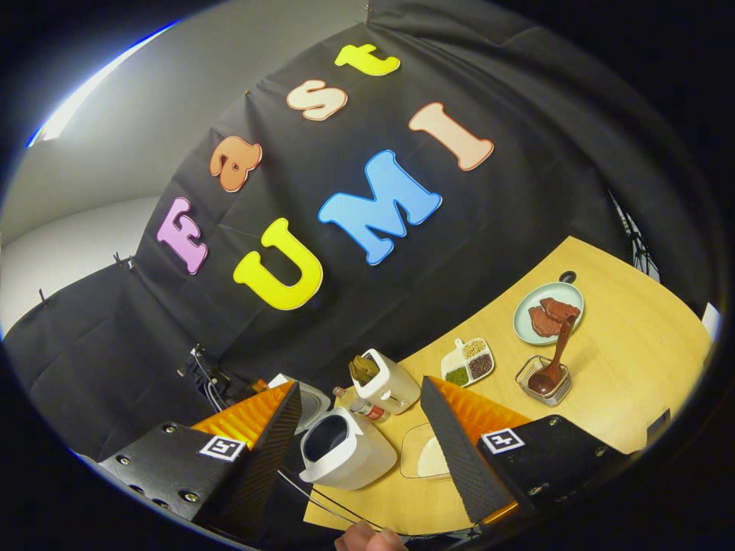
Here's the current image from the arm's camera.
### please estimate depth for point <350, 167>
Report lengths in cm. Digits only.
75.0

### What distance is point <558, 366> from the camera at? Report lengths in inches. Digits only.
12.4

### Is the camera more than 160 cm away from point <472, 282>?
No.

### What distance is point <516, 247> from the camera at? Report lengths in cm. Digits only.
78.9

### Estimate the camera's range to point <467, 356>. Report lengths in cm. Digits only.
65.0

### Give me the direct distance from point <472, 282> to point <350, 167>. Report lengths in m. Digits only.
0.627

